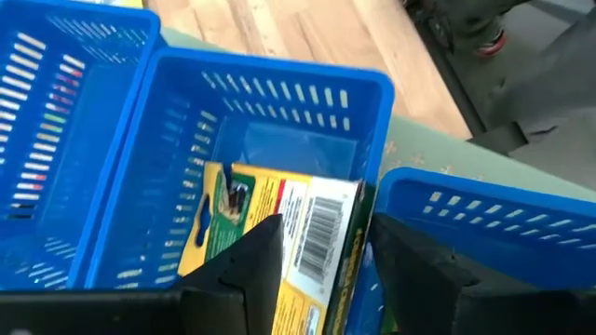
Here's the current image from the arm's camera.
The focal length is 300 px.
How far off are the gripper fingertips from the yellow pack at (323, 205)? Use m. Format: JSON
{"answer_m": 0.007}
